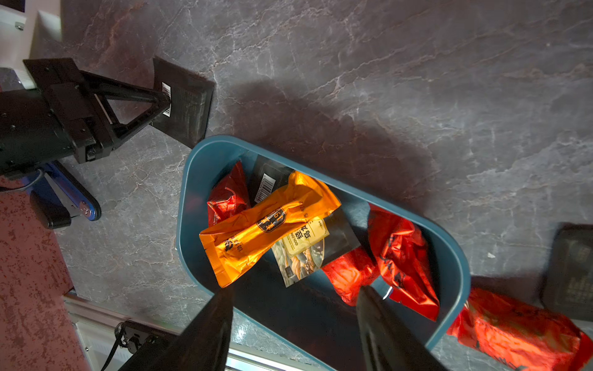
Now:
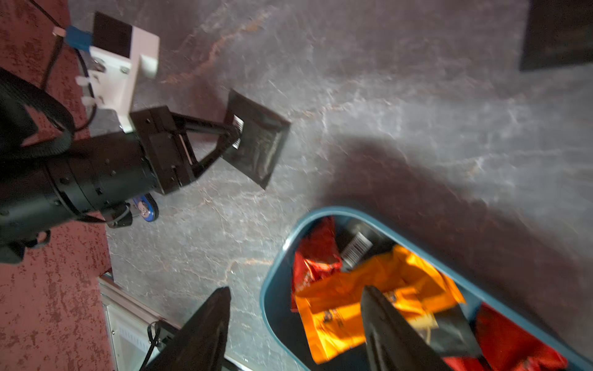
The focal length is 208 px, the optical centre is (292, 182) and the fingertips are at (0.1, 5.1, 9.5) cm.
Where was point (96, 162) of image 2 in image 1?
out of view
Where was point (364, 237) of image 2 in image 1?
[268, 176]
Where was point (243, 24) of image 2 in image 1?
[131, 4]
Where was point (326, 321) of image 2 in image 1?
[227, 249]
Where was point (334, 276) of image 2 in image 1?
[240, 213]
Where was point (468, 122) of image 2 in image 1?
[321, 48]
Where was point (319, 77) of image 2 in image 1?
[201, 37]
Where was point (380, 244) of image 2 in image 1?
[282, 179]
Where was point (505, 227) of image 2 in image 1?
[370, 134]
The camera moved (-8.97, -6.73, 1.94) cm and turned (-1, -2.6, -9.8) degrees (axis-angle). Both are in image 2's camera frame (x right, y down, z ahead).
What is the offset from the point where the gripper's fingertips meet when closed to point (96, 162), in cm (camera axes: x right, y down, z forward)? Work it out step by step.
Match in image 1: out of view, so can't triangulate
Depth ~ 16.8 cm
Right of the camera = (x - centre x) * depth / focal length = (96 - 292) * 16.8 / 208 = -15.8 cm
Down from the camera = (y - centre y) * depth / focal length = (162 - 182) * 16.8 / 208 = -1.6 cm
From the fingertips = (right, down, depth) - fingertips = (-15.8, -1.6, 16.8) - (0.1, 5.1, 9.5) = (-15.9, -6.7, 7.3) cm
Between the fingers? no
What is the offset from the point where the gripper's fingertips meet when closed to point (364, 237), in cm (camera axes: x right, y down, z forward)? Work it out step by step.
Match in image 1: (268, 176)
Lens distortion: small
Without the rotation = (268, 176) rotated by (1, 2.6, 9.8) degrees = (279, 169)
Shift in x = 279 - 364 = -85 px
Pixels from centre = 279 - 292 = -13 px
Depth = (focal length * move right - pixels from centre * move ahead) / shift = (208 * (-8.97) - (-13) * 1.94) / (-85) = (-1865.76 - (-25.22)) / (-85) = -1840.54 / (-85) = 21.7 cm
Right of the camera ~ 7.5 cm
Down from the camera ~ 5.3 cm
From the fingertips = (right, down, depth) - fingertips = (7.5, 5.3, 21.7) - (0.1, 5.1, 9.5) = (7.4, 0.2, 12.2) cm
Between the fingers? no
